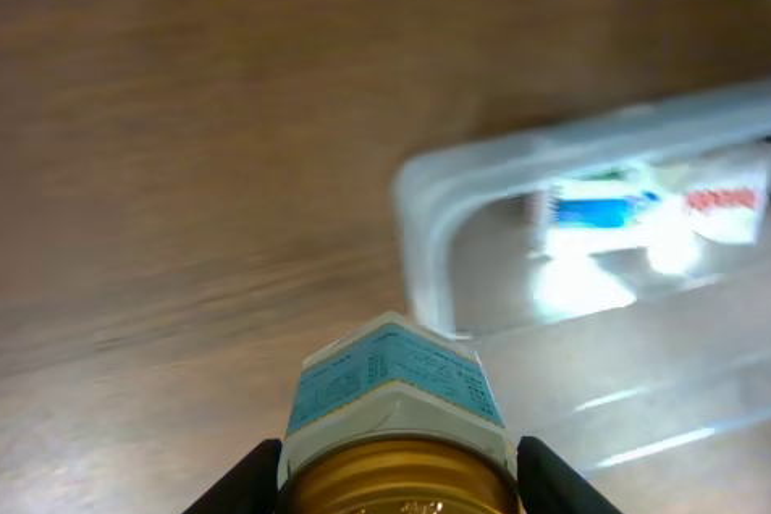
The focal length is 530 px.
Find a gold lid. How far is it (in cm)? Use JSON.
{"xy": [401, 505], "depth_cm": 6.8}
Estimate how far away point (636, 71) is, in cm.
26.0
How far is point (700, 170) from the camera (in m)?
0.246
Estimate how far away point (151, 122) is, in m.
0.223
